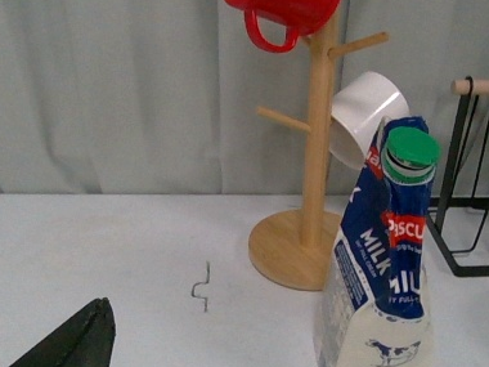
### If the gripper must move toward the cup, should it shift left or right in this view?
right

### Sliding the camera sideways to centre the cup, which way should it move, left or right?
right

